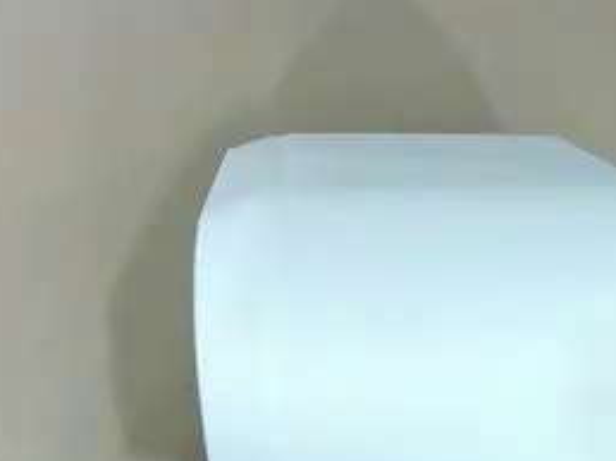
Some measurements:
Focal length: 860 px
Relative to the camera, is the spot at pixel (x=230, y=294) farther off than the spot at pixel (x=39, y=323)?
No
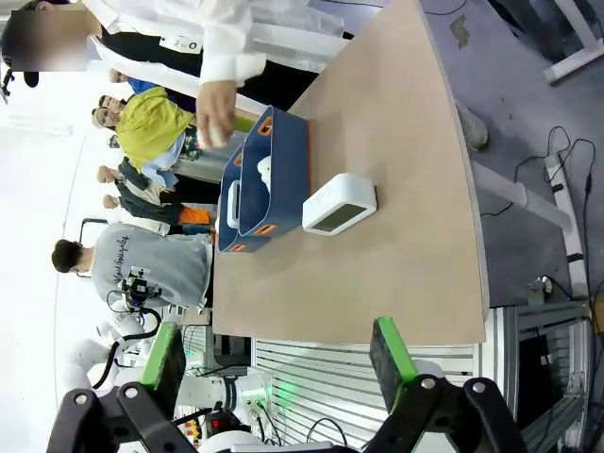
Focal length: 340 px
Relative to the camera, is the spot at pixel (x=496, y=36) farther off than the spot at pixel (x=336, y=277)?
Yes
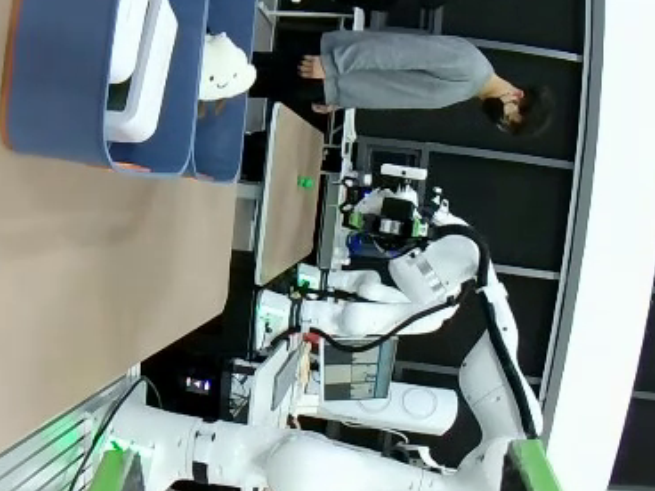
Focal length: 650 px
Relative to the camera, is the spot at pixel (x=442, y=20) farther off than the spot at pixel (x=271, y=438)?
Yes
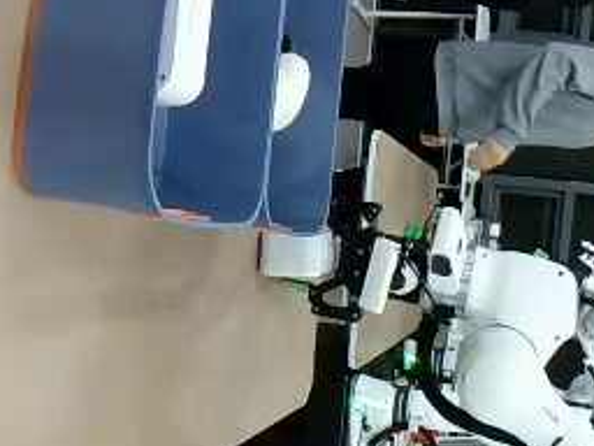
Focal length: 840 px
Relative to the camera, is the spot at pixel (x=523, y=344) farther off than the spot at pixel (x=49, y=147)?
Yes
